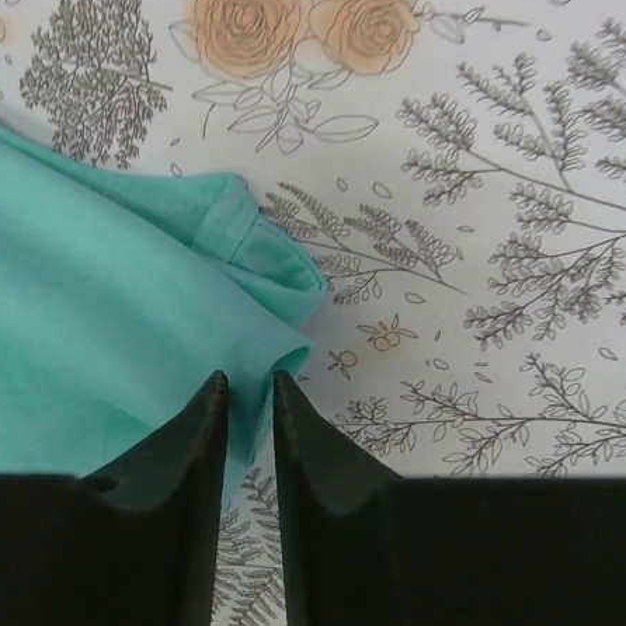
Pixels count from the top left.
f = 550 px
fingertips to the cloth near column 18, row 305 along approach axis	0.033 m
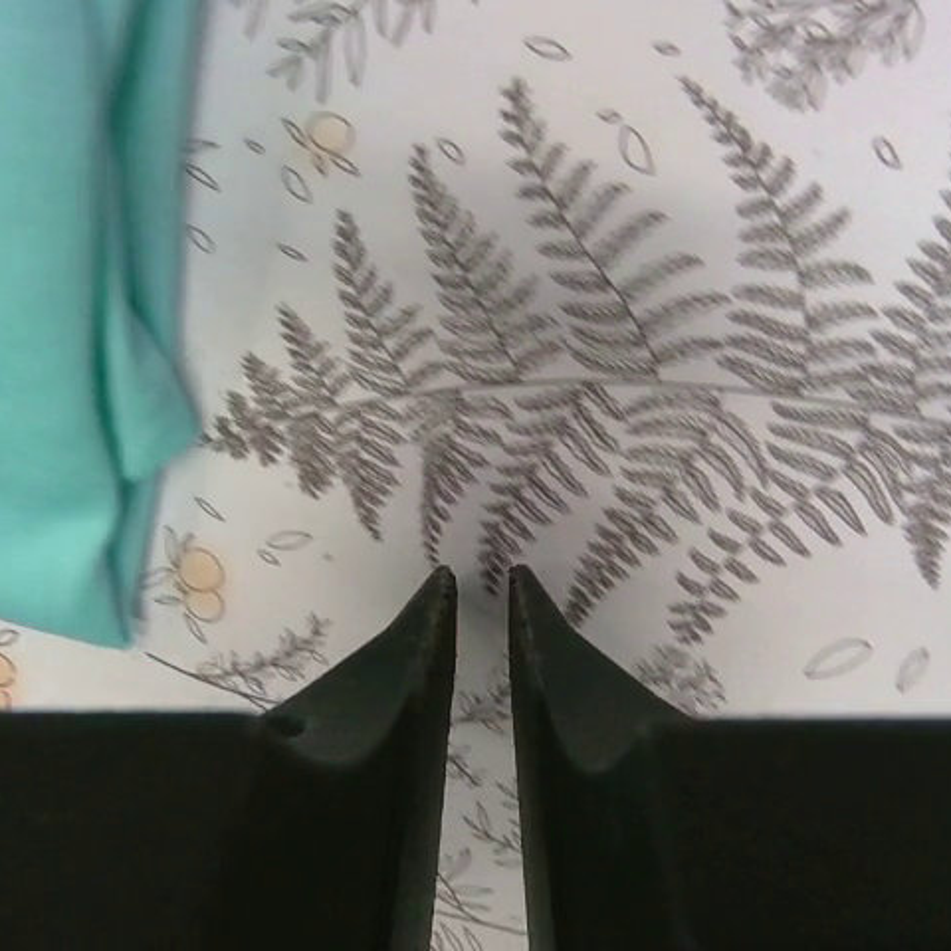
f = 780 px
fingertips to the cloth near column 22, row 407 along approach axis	0.020 m
